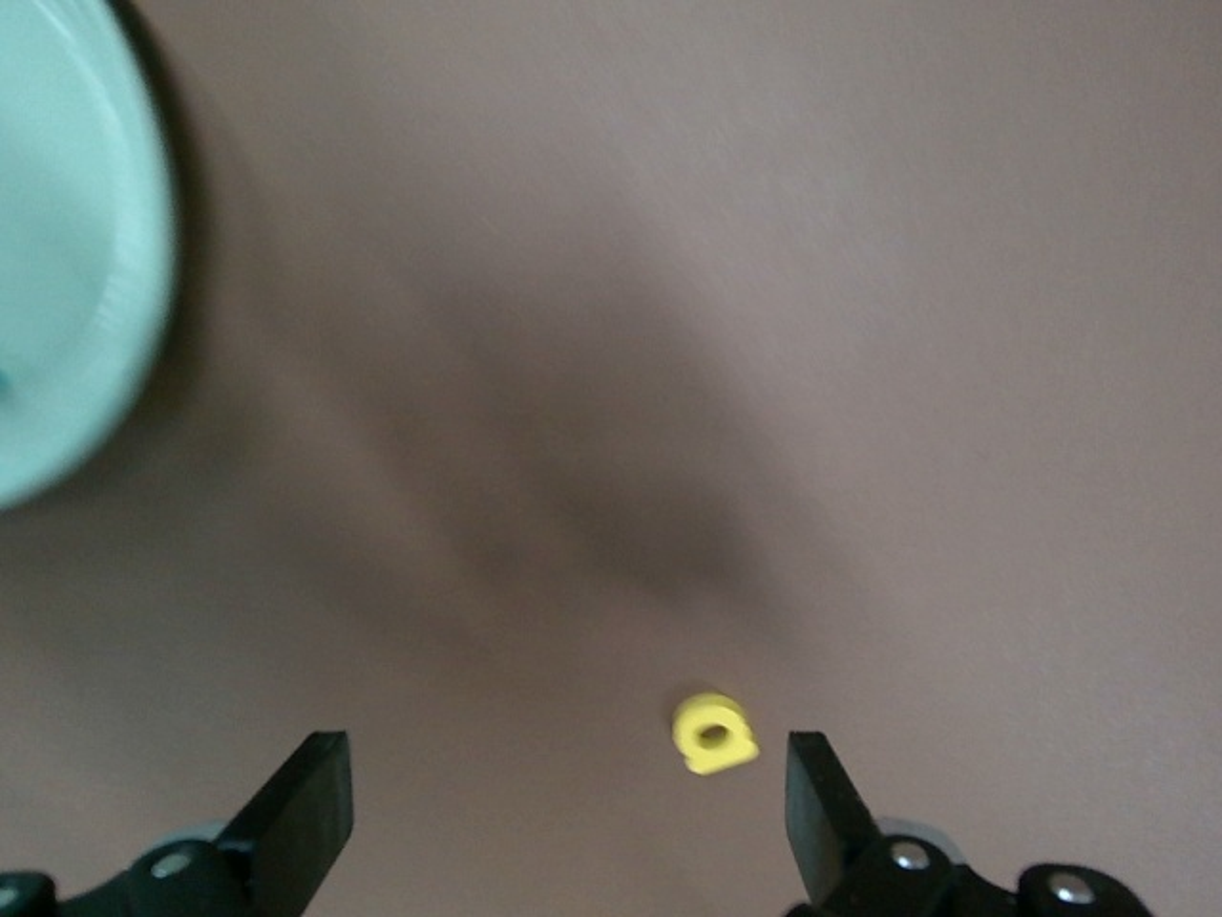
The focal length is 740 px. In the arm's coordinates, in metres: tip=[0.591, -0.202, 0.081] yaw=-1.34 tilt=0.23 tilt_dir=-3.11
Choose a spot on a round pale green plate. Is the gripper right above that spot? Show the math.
Round pale green plate: pixel (86, 190)
Spot straight below the gripper: (597, 573)
Error right in the image ≈ -0.145 m
Error up in the image ≈ 0.125 m
Image right, in the arm's axes = (cos(yaw), sin(yaw)) = (cos(-1.34), sin(-1.34)) = (0.229, -0.973)
Image up, in the arm's axes = (-sin(yaw), cos(yaw)) = (0.973, 0.229)
Move = error right * image right + error up * image up = -0.145 * (0.229, -0.973) + 0.125 * (0.973, 0.229) = (0.088, 0.170) m
Goal = tip + move = (0.591, -0.202) + (0.088, 0.170) = (0.679, -0.032) m
Length of the move = sqrt(0.088^2 + 0.170^2) = 0.191 m
Lined up (within 0.02 m)? 0.191 >= 0.02, so no
